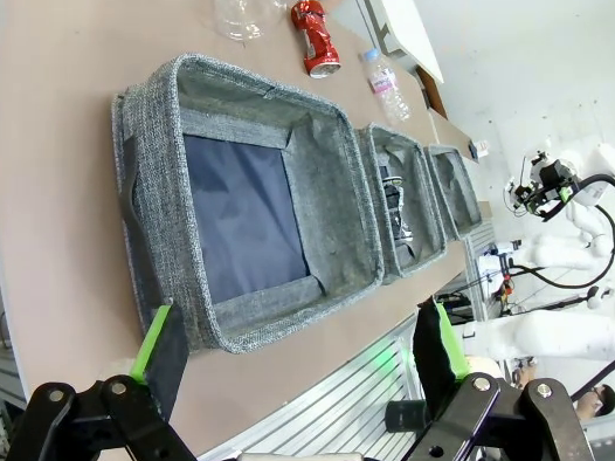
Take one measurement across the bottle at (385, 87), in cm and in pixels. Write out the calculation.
Physical size ≈ 16.7 cm
Edges: (369, 50), (400, 121)
Size in pixels = √((400 − 369)² + (121 − 50)²) = 77 px
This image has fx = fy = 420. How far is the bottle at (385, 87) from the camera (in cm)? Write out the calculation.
Distance from the camera = focal length × physical size ÷ size in pixels = 420 × 16.7 ÷ 77 = 91.1 cm
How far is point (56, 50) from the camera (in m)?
0.306
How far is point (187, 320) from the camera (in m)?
0.272
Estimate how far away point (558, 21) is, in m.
3.146
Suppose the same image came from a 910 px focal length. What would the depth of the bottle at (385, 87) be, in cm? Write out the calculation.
Distance from the camera = focal length × physical size ÷ size in pixels = 910 × 16.7 ÷ 77 = 197.4 cm
